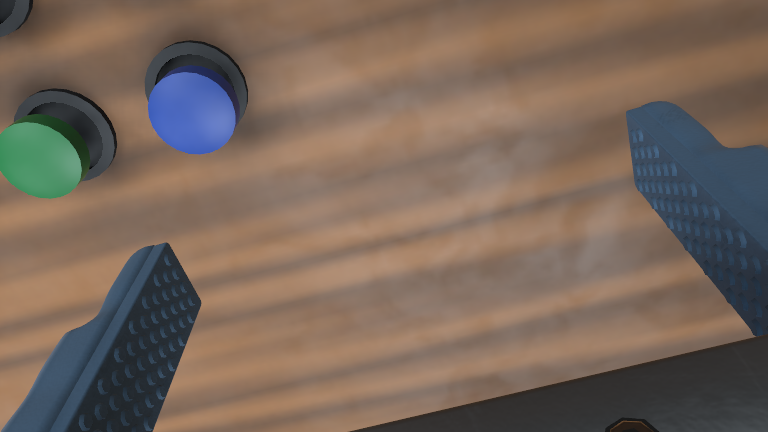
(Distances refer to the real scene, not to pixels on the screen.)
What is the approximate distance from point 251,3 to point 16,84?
9.6 centimetres

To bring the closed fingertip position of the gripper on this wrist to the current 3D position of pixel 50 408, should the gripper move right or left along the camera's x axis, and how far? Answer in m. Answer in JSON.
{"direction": "left", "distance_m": 0.060}

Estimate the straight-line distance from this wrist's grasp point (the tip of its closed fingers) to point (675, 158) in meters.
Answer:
0.063

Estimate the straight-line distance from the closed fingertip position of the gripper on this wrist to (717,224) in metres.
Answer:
0.070

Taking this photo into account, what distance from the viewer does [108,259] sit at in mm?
278

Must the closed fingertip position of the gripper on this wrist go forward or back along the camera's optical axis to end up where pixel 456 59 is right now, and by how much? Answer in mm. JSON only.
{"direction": "forward", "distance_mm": 84}

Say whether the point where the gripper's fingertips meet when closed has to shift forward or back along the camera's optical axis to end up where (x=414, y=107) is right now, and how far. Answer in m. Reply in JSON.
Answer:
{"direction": "forward", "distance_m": 0.093}

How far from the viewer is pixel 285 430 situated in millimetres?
332

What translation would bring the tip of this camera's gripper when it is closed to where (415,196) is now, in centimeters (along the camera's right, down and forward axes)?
(1.0, -0.8, 11.3)

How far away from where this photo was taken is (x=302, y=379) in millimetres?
315

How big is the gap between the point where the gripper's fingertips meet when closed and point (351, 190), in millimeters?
112

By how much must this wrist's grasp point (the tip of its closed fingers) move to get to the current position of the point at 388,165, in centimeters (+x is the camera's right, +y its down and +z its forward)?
(-0.1, -2.0, 10.5)

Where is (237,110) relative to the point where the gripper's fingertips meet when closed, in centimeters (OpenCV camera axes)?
(-5.5, -3.7, 7.1)

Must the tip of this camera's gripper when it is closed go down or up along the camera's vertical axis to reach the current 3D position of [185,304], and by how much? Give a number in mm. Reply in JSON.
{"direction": "down", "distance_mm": 22}

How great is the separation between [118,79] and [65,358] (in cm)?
14.7

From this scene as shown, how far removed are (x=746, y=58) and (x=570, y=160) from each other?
73 millimetres

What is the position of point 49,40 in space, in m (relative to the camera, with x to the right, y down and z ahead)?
(-0.122, -0.064, 0.231)

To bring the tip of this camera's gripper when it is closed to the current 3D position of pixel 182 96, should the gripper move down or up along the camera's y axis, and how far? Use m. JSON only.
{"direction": "up", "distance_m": 0.040}

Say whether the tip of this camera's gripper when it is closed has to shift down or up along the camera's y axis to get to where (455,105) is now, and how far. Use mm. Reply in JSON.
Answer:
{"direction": "up", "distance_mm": 42}

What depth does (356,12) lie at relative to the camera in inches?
8.99
